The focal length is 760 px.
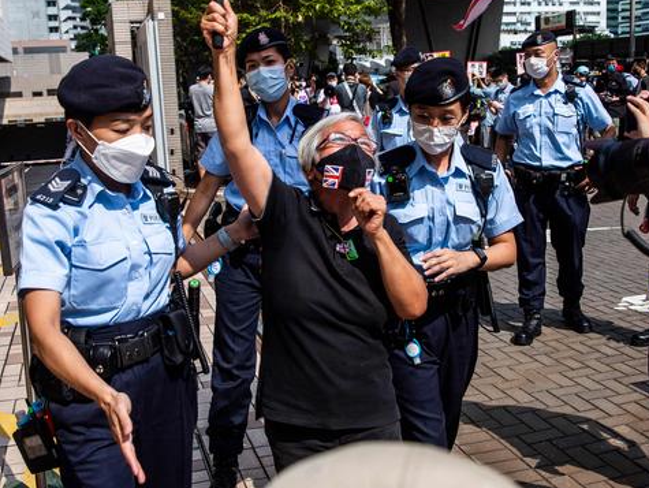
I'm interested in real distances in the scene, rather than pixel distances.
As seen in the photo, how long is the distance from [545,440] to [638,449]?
1.51 feet

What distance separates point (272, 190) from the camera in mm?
2285

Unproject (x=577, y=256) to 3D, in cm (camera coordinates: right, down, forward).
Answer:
(191, 9, 591)

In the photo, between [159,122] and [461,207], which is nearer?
[461,207]

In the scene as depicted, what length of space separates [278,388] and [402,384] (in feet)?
2.49

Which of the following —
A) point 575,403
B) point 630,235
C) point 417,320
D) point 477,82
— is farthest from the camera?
point 477,82

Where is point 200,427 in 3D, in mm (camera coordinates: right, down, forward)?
(-722, 1060, 4433)

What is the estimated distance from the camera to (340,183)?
7.21 ft

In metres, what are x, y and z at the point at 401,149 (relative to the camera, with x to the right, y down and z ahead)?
(0.33, -0.41, 3.28)

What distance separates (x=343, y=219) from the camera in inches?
92.2

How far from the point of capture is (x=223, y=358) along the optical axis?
367cm

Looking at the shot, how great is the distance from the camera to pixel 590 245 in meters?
8.92

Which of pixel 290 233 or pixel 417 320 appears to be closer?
pixel 290 233

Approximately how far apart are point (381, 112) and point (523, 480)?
4264mm

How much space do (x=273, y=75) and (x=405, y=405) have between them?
5.90 feet

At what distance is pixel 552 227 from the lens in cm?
594

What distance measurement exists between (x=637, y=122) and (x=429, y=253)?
0.86 meters

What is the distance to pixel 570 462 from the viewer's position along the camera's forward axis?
4020 millimetres

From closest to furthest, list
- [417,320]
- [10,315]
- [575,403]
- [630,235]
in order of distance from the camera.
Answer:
[630,235], [417,320], [575,403], [10,315]

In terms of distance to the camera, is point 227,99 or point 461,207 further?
point 461,207

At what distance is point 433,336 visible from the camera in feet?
10.1

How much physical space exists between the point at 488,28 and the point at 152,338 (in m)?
42.2

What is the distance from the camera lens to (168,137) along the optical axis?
38.9ft
